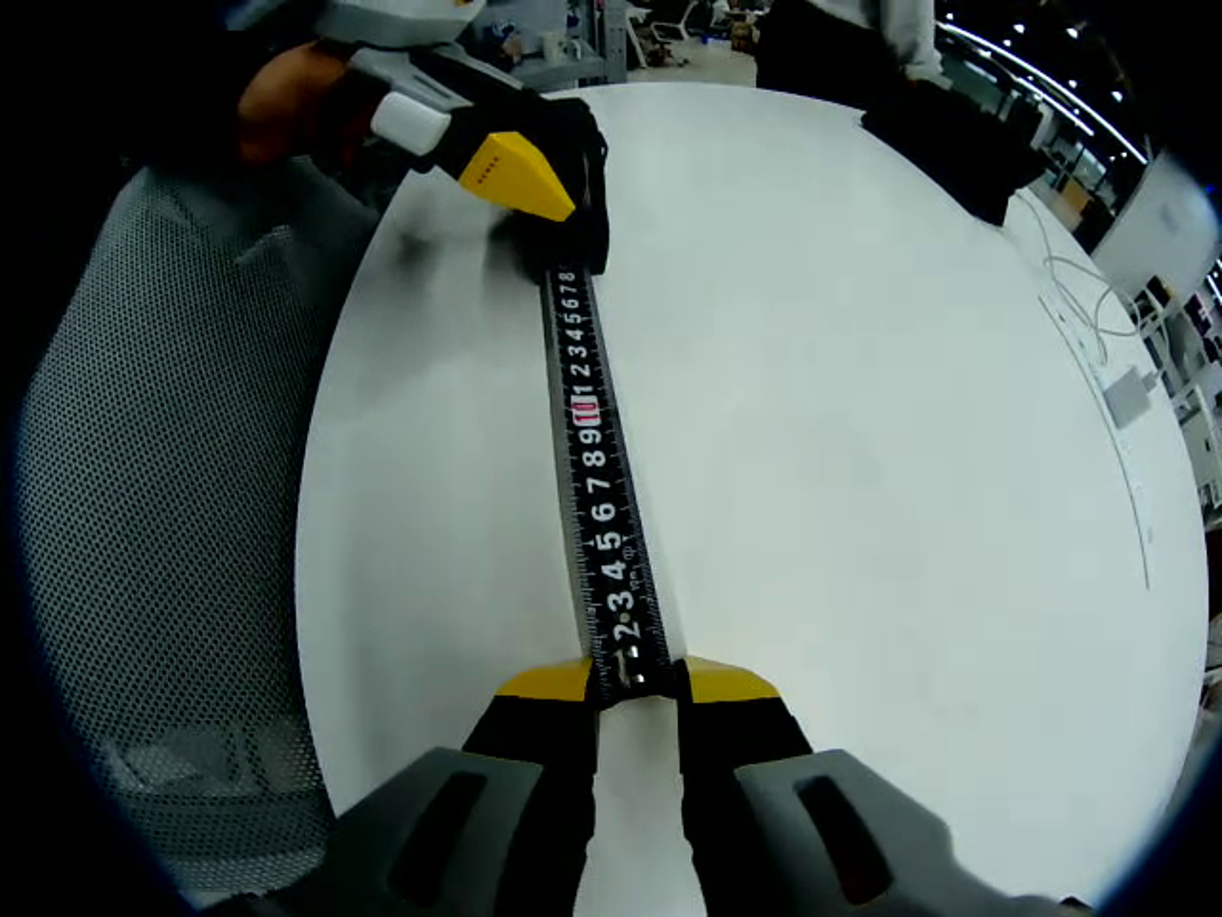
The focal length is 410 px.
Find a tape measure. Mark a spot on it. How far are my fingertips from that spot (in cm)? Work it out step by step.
Where the fingertips would meet: at (638, 655), depth ≈ 12.5 cm
Tape measure: at (604, 535), depth ≈ 13.2 cm
Ahead = object depth - fingertip depth = 13.2 - 12.5 = 0.7 cm
Right of the fingertips ≈ -1.1 cm
Down from the fingertips ≈ -4.0 cm
Distance = √(ahead² + right² + down²) = √(0.7² + (-1.1)² + (-4.0)²) = 4.2 cm
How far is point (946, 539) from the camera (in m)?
0.14
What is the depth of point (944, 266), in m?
0.21
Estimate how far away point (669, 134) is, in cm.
27.0
